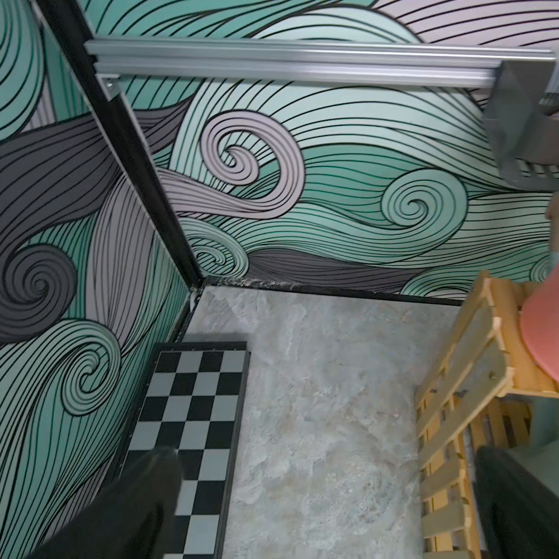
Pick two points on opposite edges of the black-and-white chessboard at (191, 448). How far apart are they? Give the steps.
Actual size ≈ 15.2 cm
Opposite edges: (129, 440), (235, 454)
Size in pixels = √((235 − 129)² + (454 − 440)²) = 107 px
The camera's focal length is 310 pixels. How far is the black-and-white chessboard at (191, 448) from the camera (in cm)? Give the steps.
Distance = focal length × actual size / size in pixels = 310 × 15.2 / 107 = 44.0 cm
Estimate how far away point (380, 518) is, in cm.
41.3
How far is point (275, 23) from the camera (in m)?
0.36
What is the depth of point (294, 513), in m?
0.42
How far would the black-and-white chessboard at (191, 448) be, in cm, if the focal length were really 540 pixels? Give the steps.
Distance = focal length × actual size / size in pixels = 540 × 15.2 / 107 = 76.7 cm
